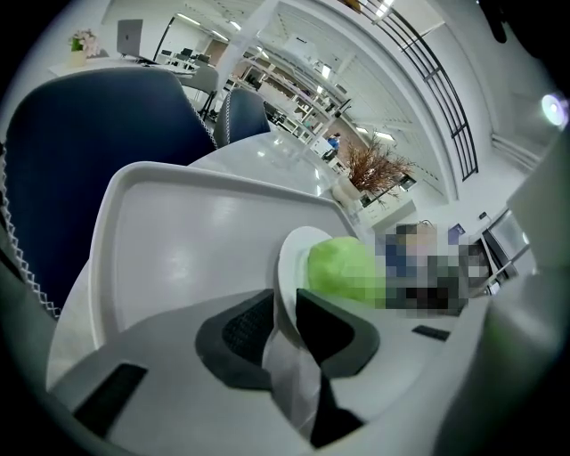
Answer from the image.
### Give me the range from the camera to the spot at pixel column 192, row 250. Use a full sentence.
In this image, the depth of the spot at pixel column 192, row 250 is roughly 10.7 centimeters.

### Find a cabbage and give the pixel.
column 343, row 267

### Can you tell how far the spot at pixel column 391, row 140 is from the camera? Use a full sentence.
The photo places the spot at pixel column 391, row 140 at a depth of 311.8 centimeters.

